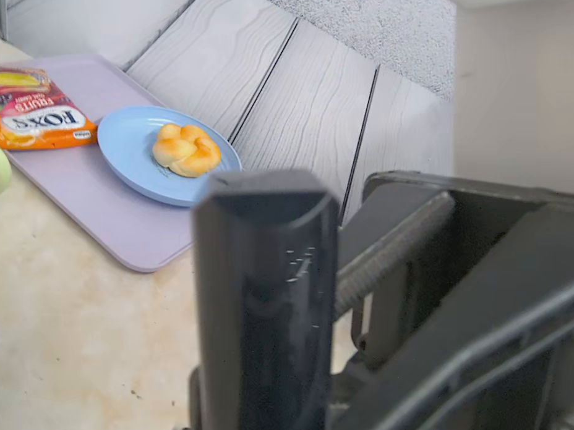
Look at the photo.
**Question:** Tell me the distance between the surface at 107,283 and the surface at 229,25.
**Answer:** about 42.5 cm

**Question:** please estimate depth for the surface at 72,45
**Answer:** about 69.2 cm

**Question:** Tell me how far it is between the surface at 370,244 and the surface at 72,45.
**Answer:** about 75.7 cm

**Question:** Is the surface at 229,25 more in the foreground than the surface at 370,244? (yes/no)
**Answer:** no

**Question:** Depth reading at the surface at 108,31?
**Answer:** about 67.2 cm

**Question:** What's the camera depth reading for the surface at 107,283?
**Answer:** about 40.3 cm

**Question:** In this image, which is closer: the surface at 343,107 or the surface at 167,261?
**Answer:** the surface at 167,261

